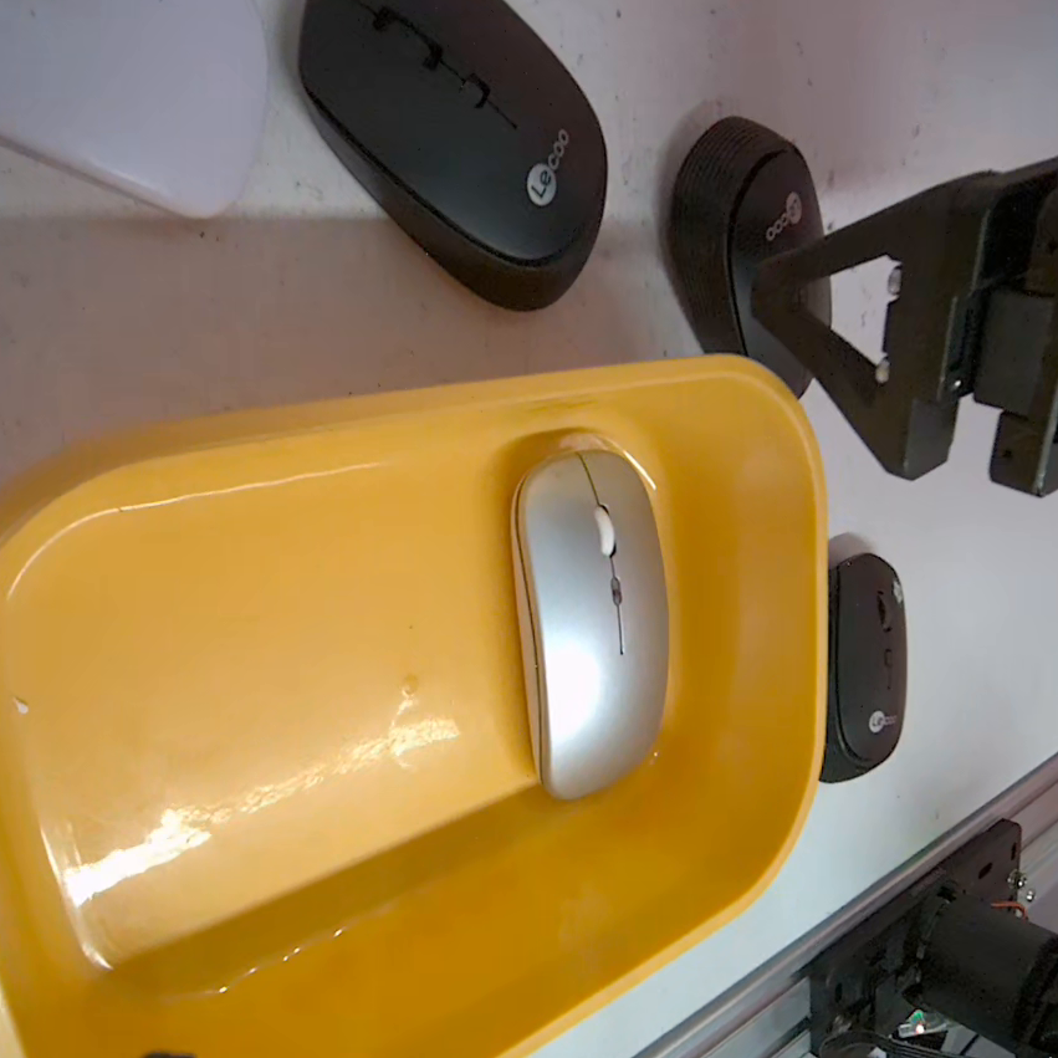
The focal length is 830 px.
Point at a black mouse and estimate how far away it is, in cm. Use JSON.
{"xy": [453, 113], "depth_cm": 21.1}
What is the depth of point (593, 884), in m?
0.29
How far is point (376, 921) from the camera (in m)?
0.26
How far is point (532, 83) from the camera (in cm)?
21.9
